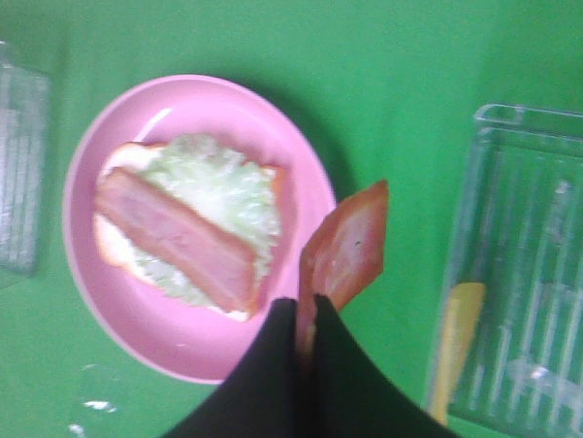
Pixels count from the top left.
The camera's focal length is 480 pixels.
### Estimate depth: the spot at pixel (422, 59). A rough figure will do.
304 millimetres

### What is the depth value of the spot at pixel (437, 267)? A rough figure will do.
312 millimetres

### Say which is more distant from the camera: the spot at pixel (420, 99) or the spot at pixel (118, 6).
the spot at pixel (118, 6)

